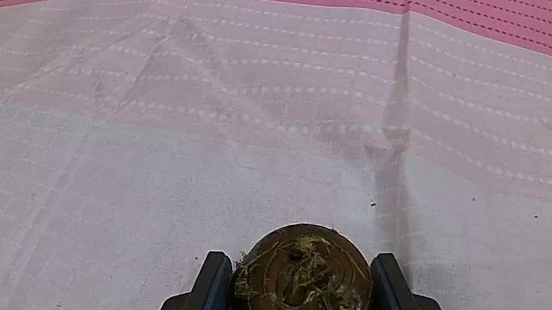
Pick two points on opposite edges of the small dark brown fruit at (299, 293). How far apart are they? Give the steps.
True span ≈ 3.9 cm
Edges: (232, 303), (371, 284)
Span in the image = √((371 - 232)² + (303 - 284)²) = 140 px
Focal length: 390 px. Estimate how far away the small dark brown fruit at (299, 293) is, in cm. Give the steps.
Distance = focal length · true span / span in the image = 390 · 3.9 / 140 = 10.9 cm
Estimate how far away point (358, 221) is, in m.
0.137
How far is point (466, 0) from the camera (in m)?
0.254
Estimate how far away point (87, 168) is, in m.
0.154
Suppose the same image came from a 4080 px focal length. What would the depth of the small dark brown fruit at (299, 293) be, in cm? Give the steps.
Distance = focal length · true span / span in the image = 4080 · 3.9 / 140 = 113.7 cm
